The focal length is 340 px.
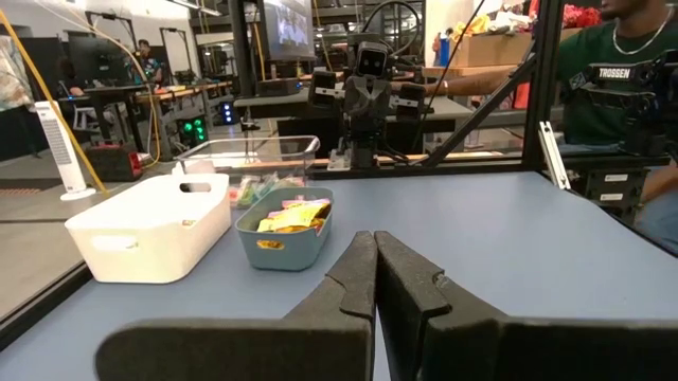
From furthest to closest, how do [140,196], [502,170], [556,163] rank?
[502,170], [556,163], [140,196]

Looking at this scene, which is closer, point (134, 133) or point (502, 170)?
point (502, 170)

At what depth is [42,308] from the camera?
1.239 feet

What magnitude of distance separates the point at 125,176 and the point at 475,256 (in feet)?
13.542

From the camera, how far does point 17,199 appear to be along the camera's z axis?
11.023 ft

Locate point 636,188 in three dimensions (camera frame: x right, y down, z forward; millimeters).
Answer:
(632, -12, 729)

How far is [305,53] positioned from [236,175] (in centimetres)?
88.0

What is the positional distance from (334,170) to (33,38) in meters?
4.615

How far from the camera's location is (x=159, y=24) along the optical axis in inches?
178.26

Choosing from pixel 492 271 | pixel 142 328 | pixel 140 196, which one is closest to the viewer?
pixel 142 328

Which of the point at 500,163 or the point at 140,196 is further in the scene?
the point at 500,163

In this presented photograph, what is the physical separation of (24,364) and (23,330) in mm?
60

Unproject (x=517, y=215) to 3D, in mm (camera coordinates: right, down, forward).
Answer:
(275, 33, 534)

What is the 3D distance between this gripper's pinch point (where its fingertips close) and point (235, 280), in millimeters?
347

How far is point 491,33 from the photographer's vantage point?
77.15 inches

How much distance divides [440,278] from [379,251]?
0.020m

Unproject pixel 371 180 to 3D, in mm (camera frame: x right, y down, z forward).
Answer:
(64, -30, 741)

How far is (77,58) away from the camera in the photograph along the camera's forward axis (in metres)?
3.575

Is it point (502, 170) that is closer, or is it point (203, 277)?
point (203, 277)

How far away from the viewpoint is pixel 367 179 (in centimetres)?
75.1

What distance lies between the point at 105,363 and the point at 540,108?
0.803 meters

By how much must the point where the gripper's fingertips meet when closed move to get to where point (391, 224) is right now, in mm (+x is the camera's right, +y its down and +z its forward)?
(67, 28, 424)

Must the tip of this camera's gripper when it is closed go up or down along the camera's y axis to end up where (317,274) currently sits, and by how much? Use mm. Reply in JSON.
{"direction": "down", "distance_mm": 78}

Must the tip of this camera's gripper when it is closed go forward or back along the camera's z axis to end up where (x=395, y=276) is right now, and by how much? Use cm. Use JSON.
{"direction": "back", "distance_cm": 3.2}

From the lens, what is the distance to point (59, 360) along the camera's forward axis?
312mm

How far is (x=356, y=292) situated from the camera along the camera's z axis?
0.067 meters

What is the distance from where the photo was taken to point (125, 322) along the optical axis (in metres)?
0.357
